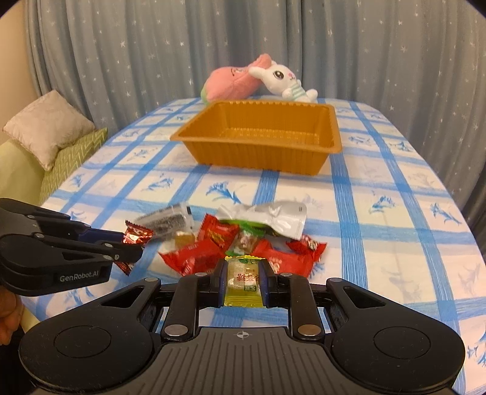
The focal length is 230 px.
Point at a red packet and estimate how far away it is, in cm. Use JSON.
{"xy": [282, 262], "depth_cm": 20.0}
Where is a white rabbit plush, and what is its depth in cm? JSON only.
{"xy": [279, 80], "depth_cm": 52.0}
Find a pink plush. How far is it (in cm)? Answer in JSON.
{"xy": [227, 83], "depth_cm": 56.7}
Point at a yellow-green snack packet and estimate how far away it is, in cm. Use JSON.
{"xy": [242, 276], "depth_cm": 12.5}
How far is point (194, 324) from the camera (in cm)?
6.0
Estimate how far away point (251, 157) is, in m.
0.350
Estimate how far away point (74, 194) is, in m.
0.364
